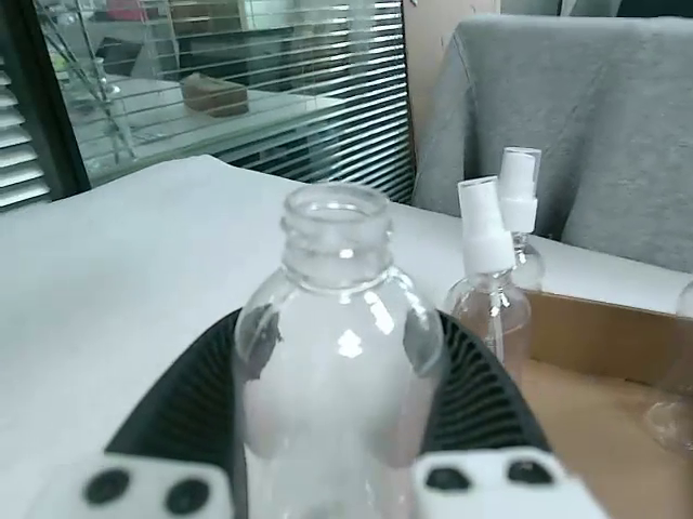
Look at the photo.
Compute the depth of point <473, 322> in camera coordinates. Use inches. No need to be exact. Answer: 9
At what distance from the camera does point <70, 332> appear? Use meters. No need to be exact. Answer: 0.42
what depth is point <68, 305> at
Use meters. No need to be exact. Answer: 0.46
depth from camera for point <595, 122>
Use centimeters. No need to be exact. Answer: 43
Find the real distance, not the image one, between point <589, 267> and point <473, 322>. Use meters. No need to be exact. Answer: 0.30
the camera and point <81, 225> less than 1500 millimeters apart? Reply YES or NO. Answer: YES.
